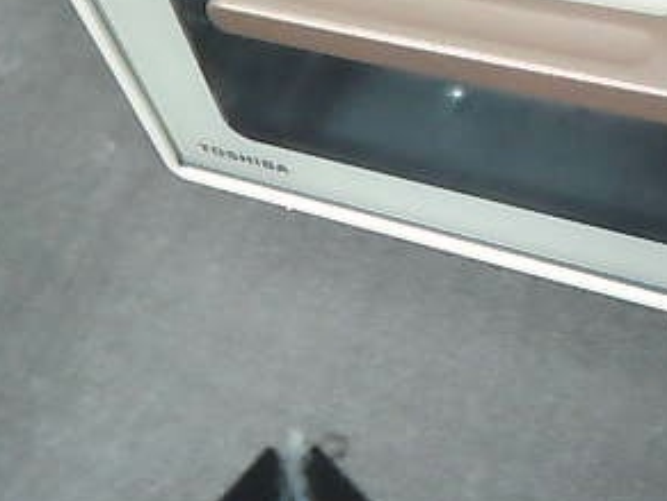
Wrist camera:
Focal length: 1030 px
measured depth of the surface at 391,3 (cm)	26.4
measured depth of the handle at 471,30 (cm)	25.6
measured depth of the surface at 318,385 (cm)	42.3
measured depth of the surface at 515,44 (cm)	25.2
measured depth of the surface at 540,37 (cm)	25.2
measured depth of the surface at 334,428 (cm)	41.3
